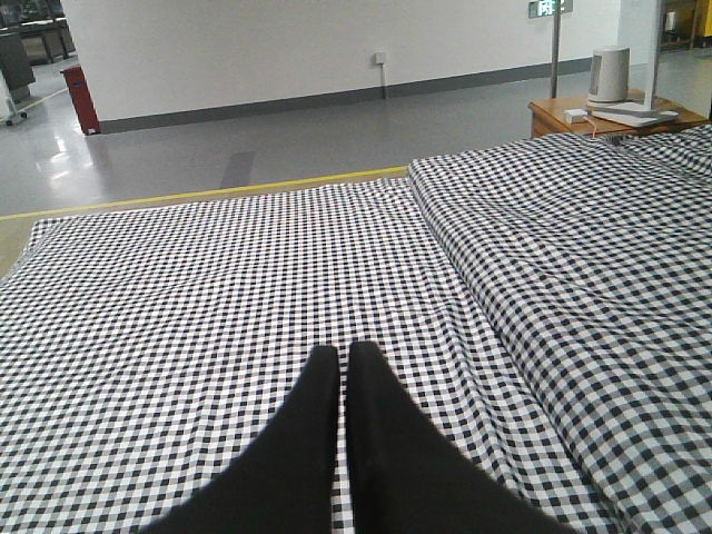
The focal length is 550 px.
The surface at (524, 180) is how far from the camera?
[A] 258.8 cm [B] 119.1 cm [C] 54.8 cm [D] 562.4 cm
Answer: [B] 119.1 cm
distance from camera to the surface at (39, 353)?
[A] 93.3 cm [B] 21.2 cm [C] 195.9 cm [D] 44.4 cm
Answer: [A] 93.3 cm
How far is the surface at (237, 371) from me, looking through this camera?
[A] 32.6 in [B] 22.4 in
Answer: [A] 32.6 in
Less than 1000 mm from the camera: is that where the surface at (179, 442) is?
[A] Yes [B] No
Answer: [A] Yes
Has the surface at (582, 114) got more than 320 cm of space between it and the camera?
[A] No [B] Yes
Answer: [A] No
